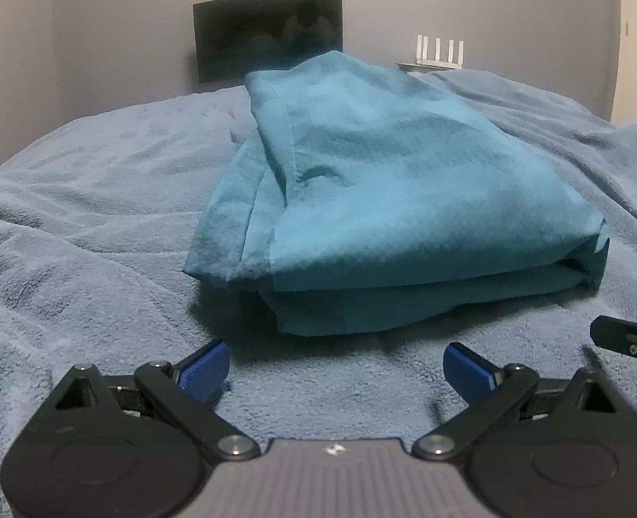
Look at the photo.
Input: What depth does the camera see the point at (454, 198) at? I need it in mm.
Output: 174
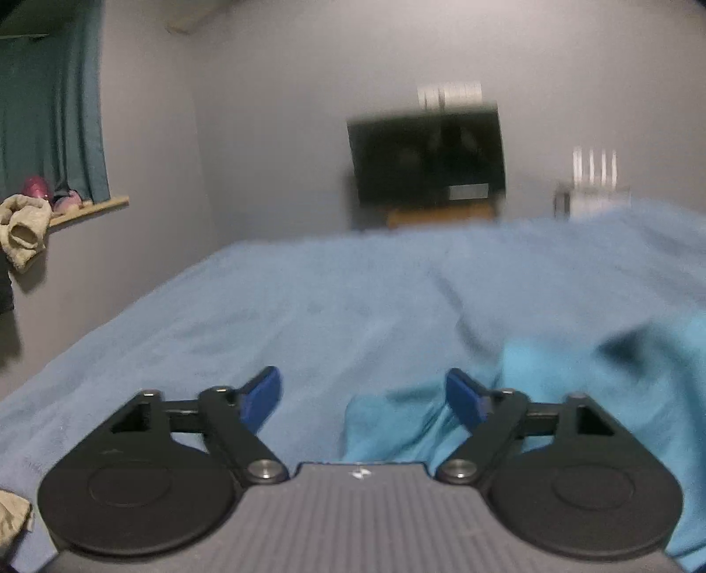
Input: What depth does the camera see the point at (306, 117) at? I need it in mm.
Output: 1888
